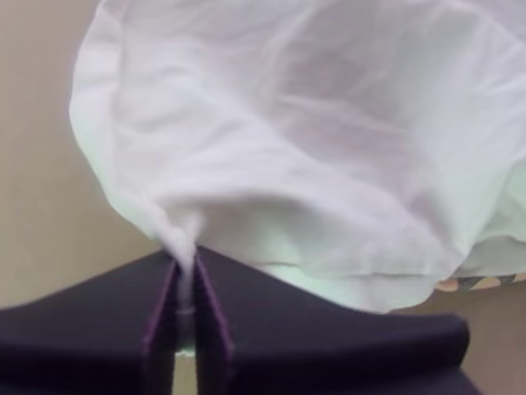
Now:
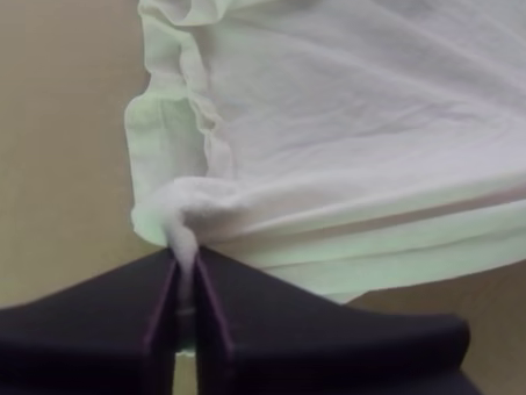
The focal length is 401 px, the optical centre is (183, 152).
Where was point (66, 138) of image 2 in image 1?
[22, 255]
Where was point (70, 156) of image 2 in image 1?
[28, 282]
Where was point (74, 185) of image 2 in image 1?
hidden
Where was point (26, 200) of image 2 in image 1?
out of view
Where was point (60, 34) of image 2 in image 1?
[10, 83]
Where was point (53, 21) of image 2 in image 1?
[2, 62]
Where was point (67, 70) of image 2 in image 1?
[19, 143]
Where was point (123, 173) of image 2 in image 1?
hidden
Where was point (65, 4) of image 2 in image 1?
[18, 33]
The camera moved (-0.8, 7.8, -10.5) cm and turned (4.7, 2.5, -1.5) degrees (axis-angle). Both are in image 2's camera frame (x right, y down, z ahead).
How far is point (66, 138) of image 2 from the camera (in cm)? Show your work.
In image 1: (22, 255)
Lens distortion: too large to triangulate
Depth ≈ 29.0 cm
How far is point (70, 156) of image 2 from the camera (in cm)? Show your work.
In image 1: (28, 282)
Lens distortion: too large to triangulate
Depth ≈ 28.4 cm
